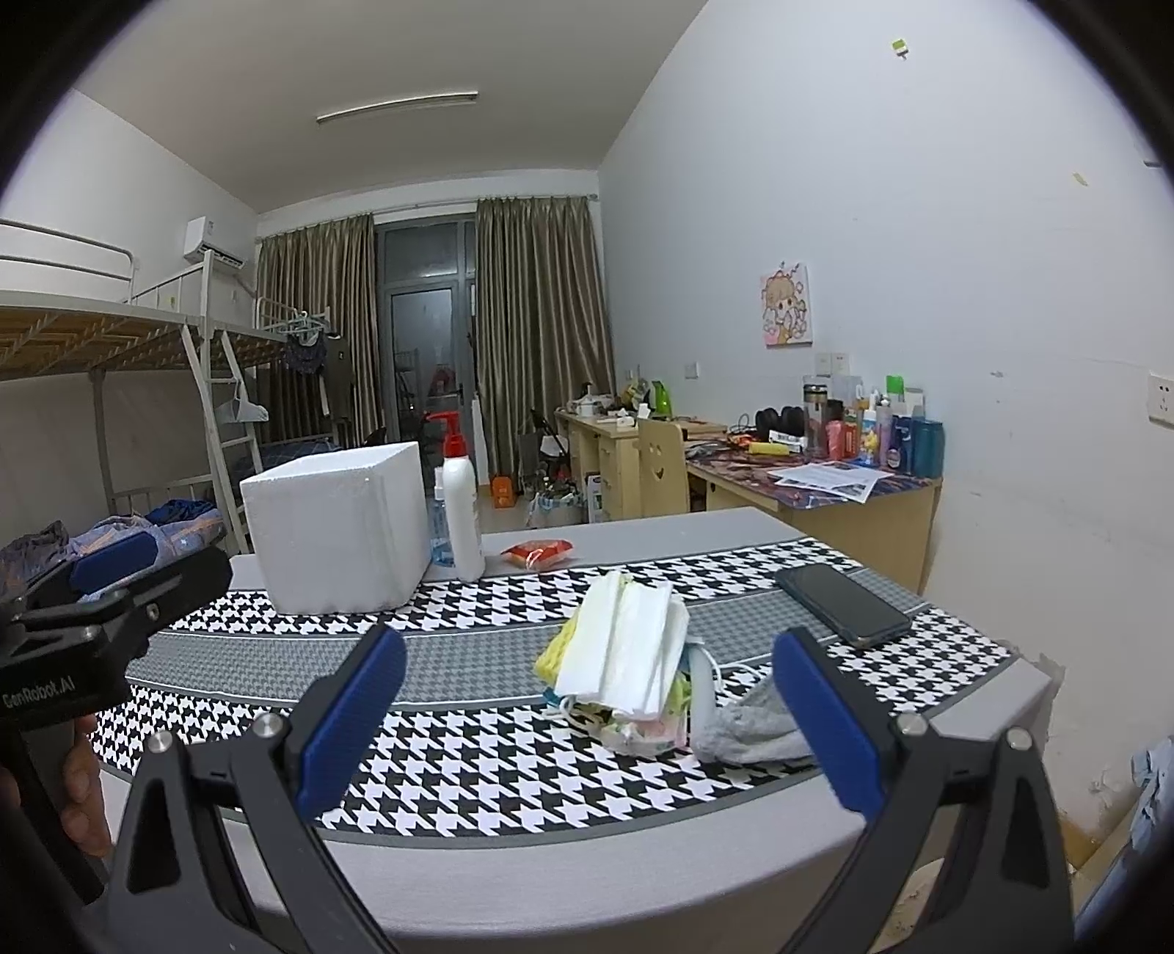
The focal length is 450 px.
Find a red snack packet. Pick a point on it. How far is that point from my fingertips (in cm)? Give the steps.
Where the fingertips would meet: at (591, 624), depth ~ 12.9 cm
Red snack packet: at (535, 551), depth ~ 55.1 cm
Forward = object depth - fingertip depth = 55.1 - 12.9 = 42.2 cm
Right of the fingertips ~ -6.6 cm
Down from the fingertips ~ 2.6 cm
Straight-line distance = sqrt(forward**2 + right**2 + down**2) = sqrt(42.2**2 + (-6.6)**2 + 2.6**2) = 42.8 cm
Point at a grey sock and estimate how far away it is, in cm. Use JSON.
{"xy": [748, 722], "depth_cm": 22.6}
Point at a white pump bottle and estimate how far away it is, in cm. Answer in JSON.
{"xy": [461, 509], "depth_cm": 49.8}
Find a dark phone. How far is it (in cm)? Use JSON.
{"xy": [841, 605], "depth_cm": 38.2}
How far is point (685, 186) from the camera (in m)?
2.034
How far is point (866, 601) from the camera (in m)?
0.379
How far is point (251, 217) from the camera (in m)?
2.747
